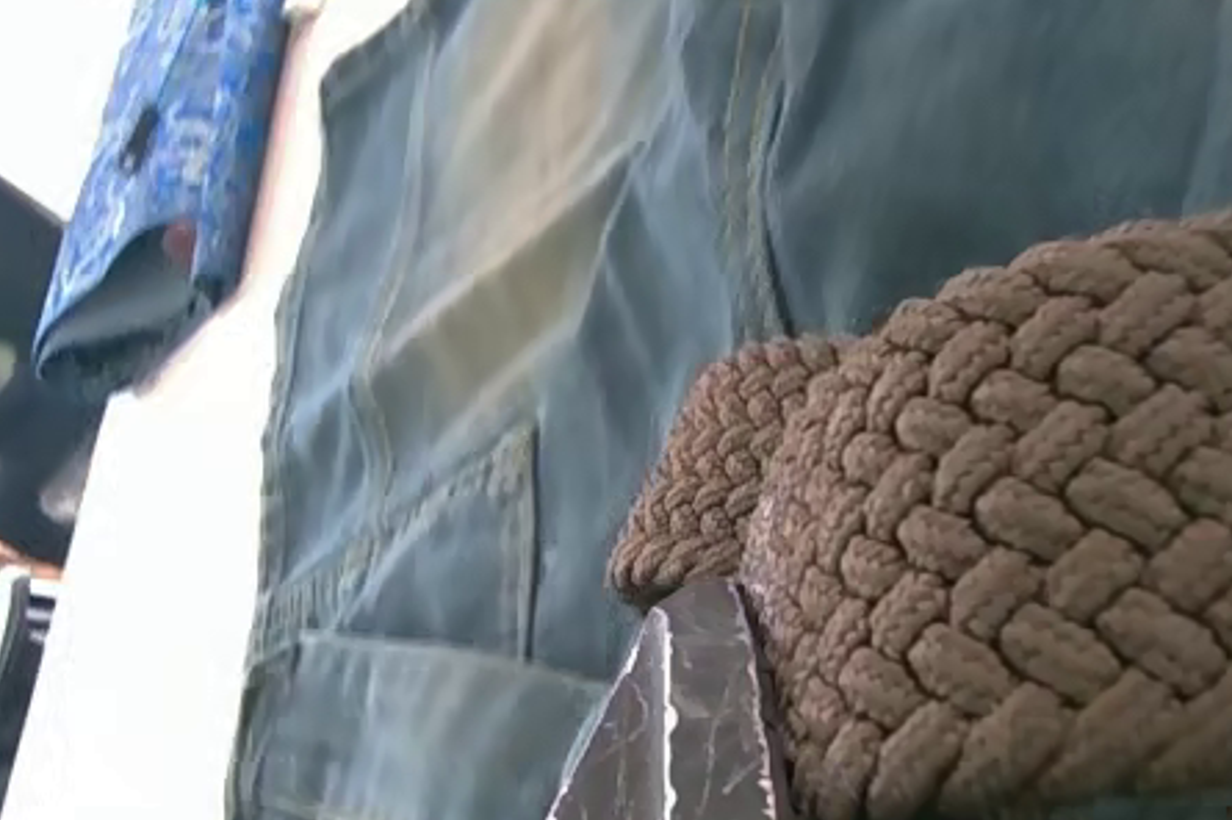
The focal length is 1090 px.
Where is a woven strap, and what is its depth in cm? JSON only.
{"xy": [1158, 508], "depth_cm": 6.1}
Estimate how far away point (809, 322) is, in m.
0.17
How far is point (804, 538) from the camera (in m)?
0.07
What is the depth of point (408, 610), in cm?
27.3
